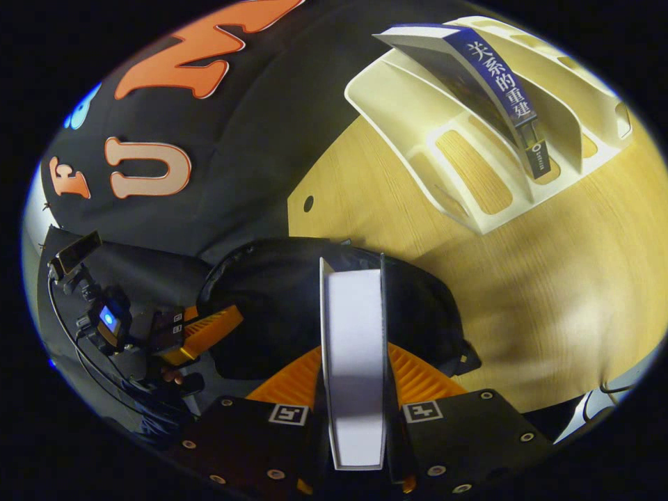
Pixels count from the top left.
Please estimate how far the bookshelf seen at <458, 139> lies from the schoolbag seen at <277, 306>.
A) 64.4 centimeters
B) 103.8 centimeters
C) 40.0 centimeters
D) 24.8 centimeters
C
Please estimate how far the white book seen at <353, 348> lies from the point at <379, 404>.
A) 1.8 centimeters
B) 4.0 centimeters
B
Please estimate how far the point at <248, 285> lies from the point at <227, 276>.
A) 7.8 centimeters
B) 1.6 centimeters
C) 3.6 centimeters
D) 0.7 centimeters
C
